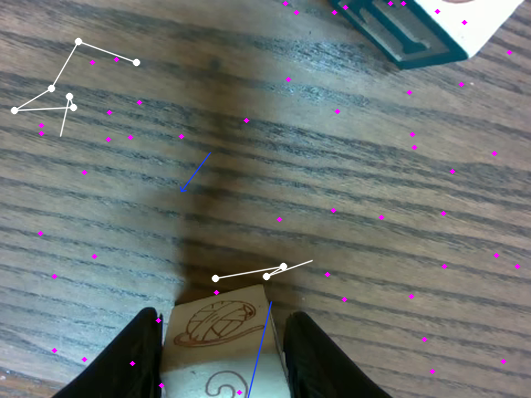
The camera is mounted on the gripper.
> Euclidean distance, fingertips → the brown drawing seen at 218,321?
Approx. 0.005 meters
